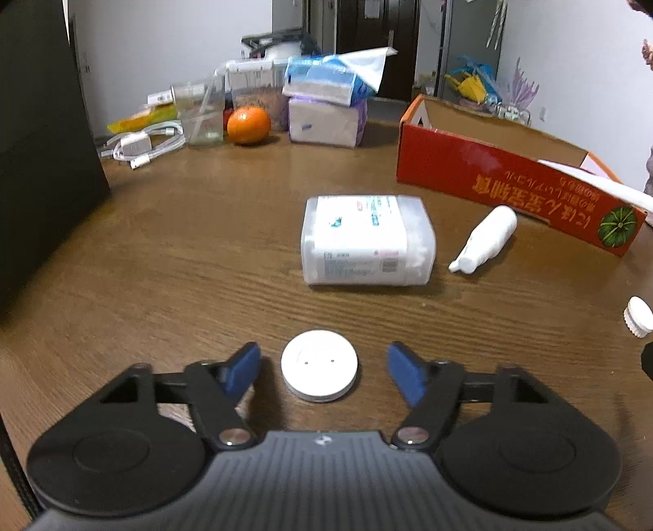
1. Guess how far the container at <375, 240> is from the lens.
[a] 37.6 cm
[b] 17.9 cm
[b]
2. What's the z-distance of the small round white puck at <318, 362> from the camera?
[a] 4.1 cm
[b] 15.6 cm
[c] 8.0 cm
[b]
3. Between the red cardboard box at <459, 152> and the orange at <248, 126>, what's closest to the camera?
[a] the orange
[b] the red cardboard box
[b]
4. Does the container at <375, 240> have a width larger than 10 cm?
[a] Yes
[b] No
[b]
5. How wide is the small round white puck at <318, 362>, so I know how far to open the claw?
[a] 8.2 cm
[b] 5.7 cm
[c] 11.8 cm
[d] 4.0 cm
[d]
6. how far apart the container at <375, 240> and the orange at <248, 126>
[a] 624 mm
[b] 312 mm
[b]
